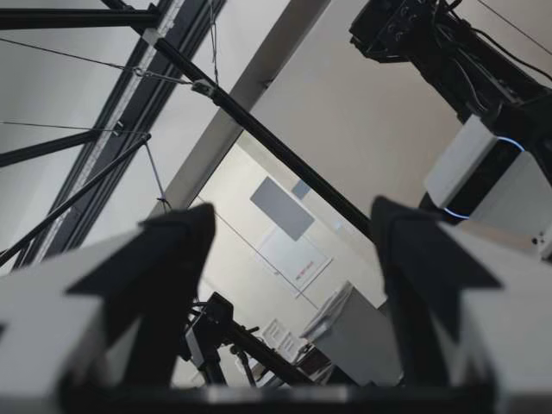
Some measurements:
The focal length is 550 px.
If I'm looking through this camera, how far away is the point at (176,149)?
~14.8 ft
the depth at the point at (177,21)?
~13.8 ft
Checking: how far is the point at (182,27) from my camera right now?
~13.8 ft
